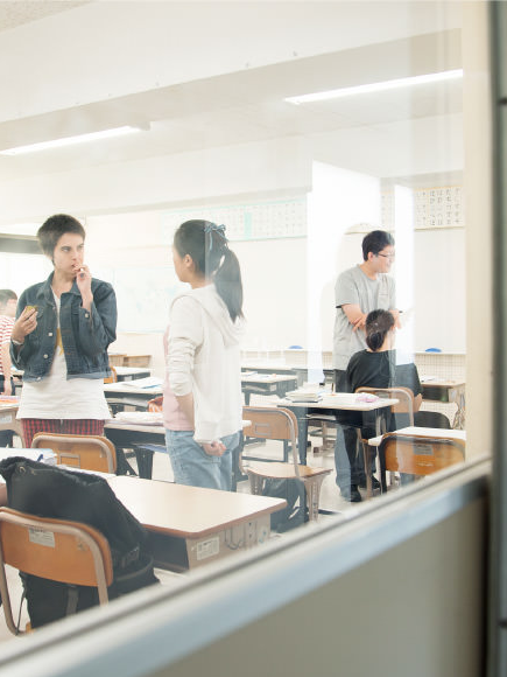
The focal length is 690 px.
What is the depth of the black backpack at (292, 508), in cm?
349.4
